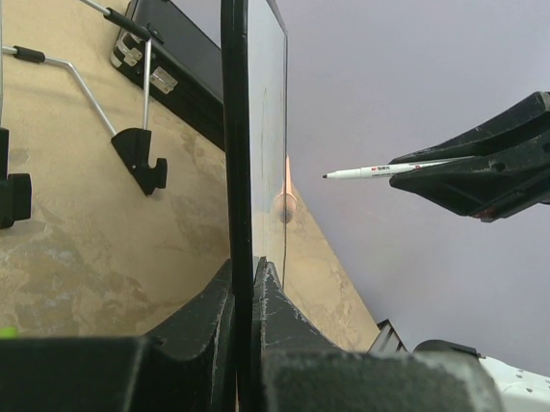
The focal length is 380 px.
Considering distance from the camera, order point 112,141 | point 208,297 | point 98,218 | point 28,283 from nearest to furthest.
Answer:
point 208,297
point 28,283
point 98,218
point 112,141

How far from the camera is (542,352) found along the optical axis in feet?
2.051

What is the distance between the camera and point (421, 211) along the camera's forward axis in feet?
2.304

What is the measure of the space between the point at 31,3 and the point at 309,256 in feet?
1.658

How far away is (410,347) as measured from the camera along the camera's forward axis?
717mm

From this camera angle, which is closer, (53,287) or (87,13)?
(53,287)

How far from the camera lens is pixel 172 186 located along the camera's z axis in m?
0.434

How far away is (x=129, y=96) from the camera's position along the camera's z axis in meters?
0.469

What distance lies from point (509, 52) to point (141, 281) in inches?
26.58

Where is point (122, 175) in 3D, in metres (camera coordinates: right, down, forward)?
(-0.153, -0.030, 0.375)

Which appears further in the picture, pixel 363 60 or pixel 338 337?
pixel 363 60

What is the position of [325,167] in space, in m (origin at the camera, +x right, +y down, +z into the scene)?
(0.104, -0.080, 0.783)

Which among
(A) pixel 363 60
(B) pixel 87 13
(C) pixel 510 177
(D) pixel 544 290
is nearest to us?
(C) pixel 510 177

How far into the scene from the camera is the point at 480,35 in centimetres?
64.9

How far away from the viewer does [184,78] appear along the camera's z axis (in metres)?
0.499

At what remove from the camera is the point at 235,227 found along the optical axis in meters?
0.104

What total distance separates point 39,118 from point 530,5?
72.9 centimetres

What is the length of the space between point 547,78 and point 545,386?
47.7cm

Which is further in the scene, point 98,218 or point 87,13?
point 87,13

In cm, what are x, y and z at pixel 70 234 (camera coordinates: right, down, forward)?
(-15.9, 2.2, 28.9)

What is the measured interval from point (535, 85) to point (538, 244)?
26.2cm

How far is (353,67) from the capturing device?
2.460ft

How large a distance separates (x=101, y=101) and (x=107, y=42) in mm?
135
